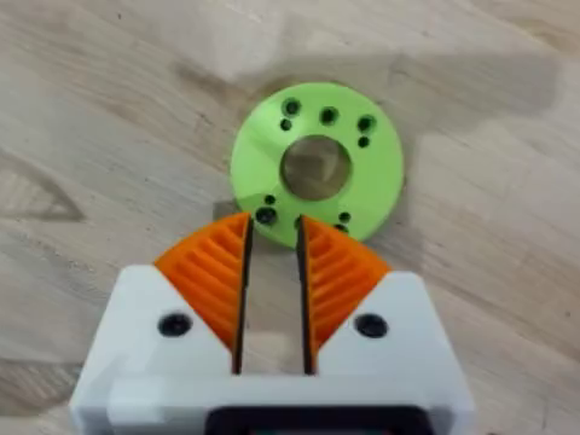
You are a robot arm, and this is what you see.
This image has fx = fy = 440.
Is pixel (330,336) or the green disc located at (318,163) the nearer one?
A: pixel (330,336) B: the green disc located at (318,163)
A
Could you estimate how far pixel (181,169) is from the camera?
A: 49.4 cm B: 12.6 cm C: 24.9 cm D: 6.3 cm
C
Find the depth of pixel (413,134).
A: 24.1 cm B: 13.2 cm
A
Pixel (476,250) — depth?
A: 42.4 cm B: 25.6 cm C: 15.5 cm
B
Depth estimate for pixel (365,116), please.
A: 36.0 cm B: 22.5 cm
B
